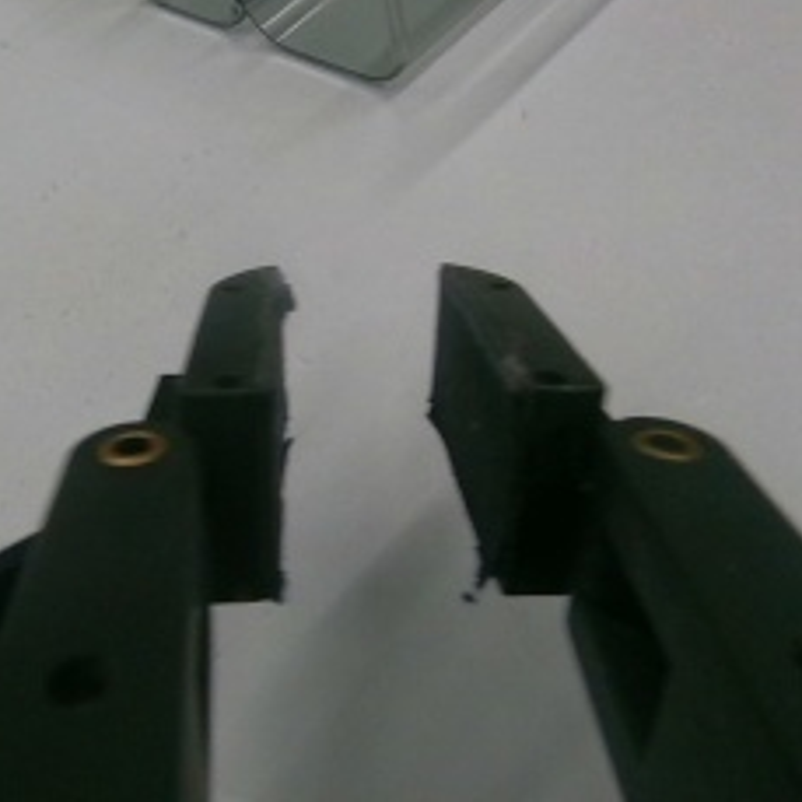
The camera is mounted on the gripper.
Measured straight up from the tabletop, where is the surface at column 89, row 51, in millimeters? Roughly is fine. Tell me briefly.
It's 0 mm up.
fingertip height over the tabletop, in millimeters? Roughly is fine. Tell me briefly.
The tips are 32 mm up.
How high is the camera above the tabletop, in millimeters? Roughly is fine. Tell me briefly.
It's 118 mm up.
